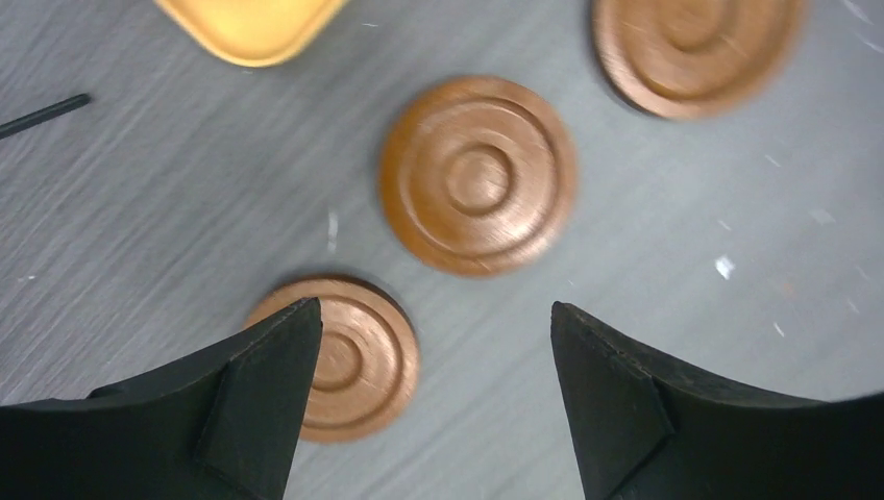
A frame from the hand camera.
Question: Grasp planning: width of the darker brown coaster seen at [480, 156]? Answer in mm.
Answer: 108 millimetres

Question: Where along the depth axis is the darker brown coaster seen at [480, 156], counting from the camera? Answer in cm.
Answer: 24.7 centimetres

